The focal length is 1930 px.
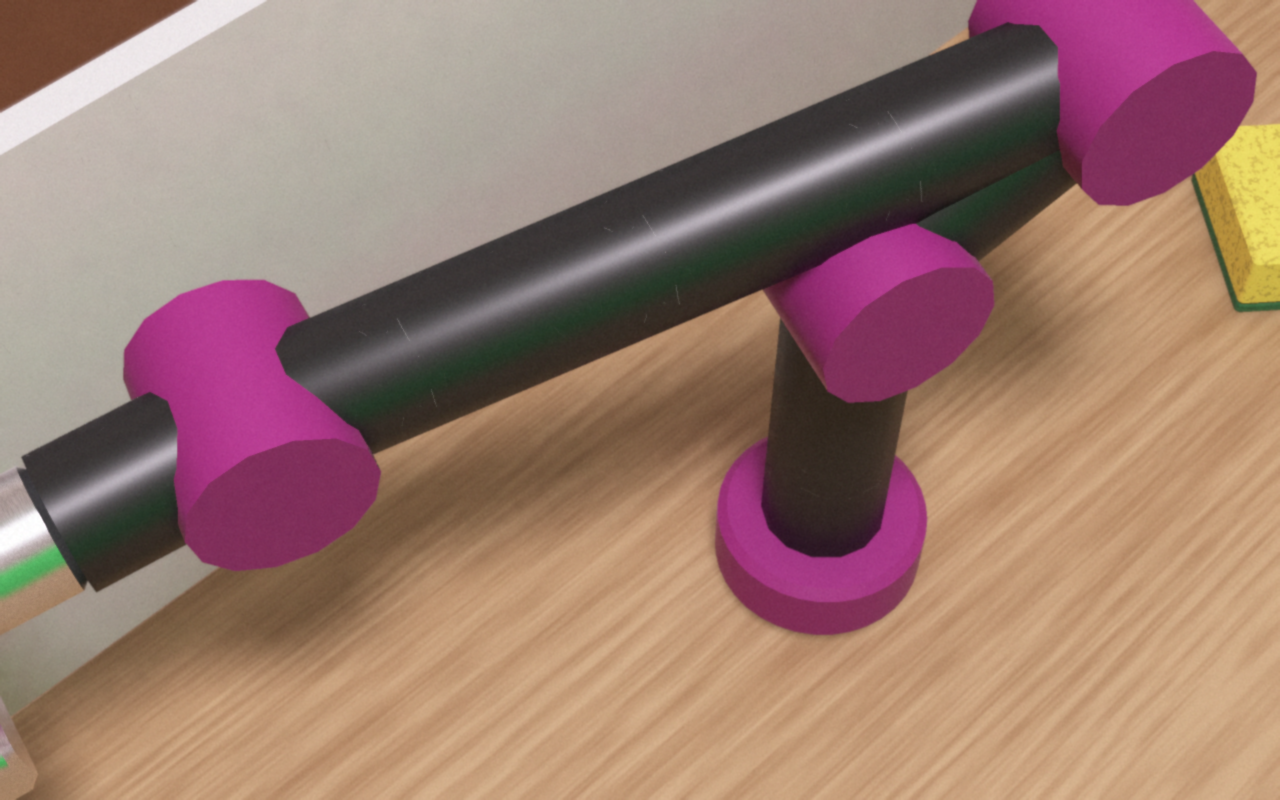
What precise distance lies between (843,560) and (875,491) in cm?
4.3

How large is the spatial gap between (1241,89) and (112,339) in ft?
1.70

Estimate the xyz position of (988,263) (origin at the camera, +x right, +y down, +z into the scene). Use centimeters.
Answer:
(16.9, -6.6, 93.4)

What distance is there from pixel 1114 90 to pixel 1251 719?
305 mm

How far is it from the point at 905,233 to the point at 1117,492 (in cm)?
26.0

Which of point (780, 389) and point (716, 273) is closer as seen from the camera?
point (716, 273)

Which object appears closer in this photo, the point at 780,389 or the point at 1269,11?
the point at 780,389

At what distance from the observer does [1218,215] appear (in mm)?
930

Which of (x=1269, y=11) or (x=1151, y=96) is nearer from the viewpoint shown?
(x=1151, y=96)

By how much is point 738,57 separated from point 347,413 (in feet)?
1.89

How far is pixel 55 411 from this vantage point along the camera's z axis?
0.90 meters

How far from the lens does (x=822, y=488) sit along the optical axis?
75.2cm

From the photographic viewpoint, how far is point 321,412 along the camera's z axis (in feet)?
2.05

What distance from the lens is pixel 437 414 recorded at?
0.64m

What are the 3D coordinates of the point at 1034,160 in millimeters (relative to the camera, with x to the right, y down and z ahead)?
(131, -79, 641)

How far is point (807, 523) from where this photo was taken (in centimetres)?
77.6

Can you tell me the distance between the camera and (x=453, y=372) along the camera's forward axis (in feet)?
2.07

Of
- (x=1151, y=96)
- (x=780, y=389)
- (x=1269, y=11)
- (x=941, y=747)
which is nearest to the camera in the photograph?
(x=1151, y=96)

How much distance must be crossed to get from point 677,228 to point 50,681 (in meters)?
0.56

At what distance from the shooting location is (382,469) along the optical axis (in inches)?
33.89

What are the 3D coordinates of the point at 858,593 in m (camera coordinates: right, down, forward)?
(0.089, 0.079, 0.787)

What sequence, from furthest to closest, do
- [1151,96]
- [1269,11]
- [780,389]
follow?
[1269,11]
[780,389]
[1151,96]

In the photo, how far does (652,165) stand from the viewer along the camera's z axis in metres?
1.15
